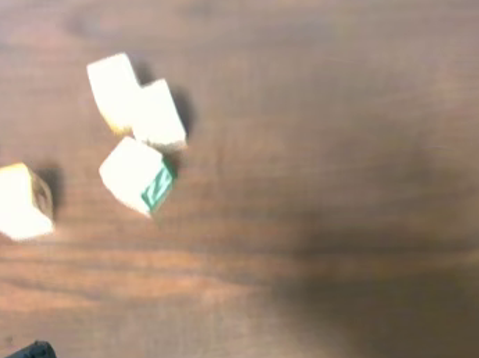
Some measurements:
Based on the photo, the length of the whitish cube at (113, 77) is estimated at 5.1 centimeters.
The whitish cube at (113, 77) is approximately 3.0 centimeters in width.
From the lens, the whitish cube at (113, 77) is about 31.0 centimeters away.
